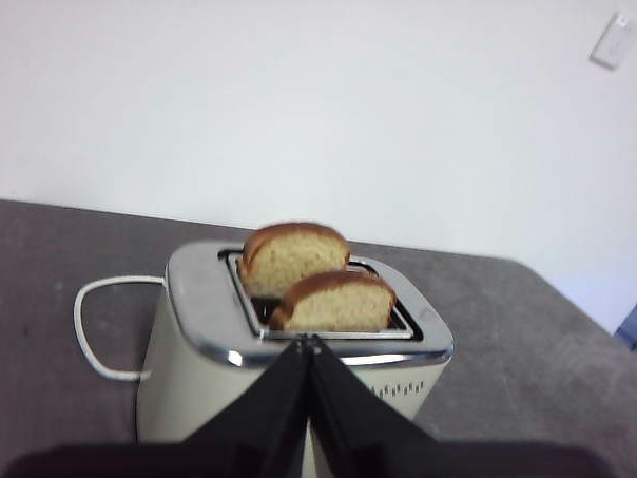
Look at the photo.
Toward which side edge of the image should the toaster seen at (213, 343) be moved to line up with the gripper?
Right
Would a rightward motion of the gripper carry it away from the bread seen at (284, 253)?
Yes
is the toaster seen at (213, 343) down or up from the bread seen at (284, 253) in the frame
Down
